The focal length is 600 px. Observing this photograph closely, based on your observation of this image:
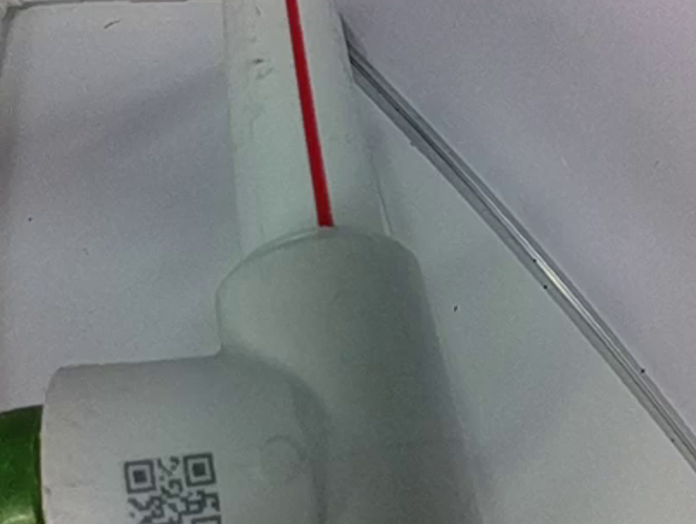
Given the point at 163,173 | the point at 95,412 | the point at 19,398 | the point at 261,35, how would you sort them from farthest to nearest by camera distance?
the point at 163,173, the point at 19,398, the point at 261,35, the point at 95,412

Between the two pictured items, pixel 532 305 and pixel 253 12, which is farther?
pixel 532 305

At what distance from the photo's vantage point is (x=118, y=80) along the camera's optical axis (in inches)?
22.34

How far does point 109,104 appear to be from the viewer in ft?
1.811

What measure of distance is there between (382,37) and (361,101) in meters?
0.088

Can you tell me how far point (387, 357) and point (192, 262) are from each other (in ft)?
1.469

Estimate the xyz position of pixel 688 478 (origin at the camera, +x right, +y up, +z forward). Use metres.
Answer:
(0.358, -0.226, 0.528)

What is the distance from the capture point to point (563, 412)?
0.525 meters

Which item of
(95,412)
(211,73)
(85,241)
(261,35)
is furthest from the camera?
(211,73)

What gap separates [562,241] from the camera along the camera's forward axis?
0.602 m

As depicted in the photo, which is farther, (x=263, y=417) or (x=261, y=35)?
(x=261, y=35)

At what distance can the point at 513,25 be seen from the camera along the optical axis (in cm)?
51.2

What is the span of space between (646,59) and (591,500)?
397 mm

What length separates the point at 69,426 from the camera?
2.50 inches

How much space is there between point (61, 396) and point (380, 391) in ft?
0.131

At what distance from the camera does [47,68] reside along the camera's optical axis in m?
0.554

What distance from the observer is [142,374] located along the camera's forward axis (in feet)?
0.234

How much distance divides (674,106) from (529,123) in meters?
0.157

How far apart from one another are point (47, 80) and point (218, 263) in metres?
0.279

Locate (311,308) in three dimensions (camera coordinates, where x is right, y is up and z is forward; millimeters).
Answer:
(-5, -6, 75)

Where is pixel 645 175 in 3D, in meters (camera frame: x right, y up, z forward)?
(0.265, 0.081, 0.485)

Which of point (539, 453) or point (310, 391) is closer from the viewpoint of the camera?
point (310, 391)

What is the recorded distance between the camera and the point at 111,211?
502 mm
